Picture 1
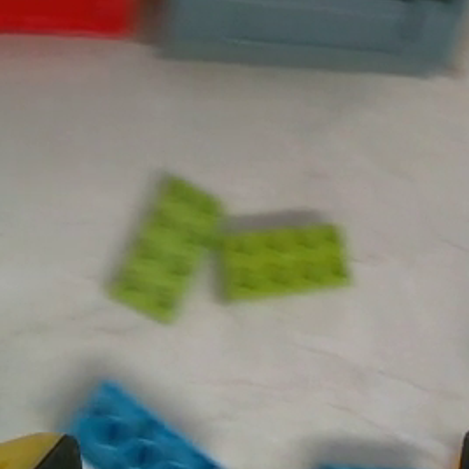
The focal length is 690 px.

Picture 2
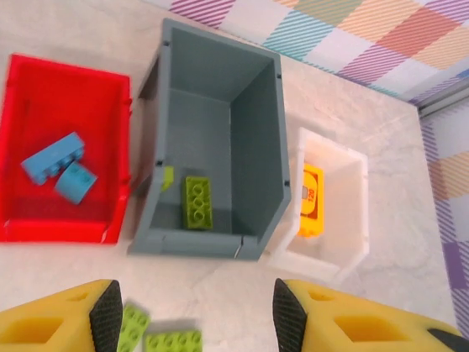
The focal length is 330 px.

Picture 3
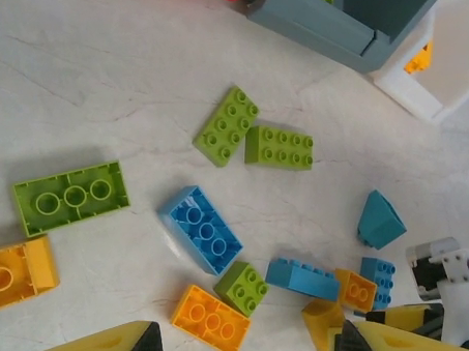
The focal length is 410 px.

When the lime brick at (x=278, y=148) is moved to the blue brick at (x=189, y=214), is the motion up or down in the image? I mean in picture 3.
down

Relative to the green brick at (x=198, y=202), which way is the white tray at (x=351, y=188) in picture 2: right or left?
right

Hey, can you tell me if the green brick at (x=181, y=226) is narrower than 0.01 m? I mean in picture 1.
no

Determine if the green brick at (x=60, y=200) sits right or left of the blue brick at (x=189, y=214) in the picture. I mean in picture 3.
left

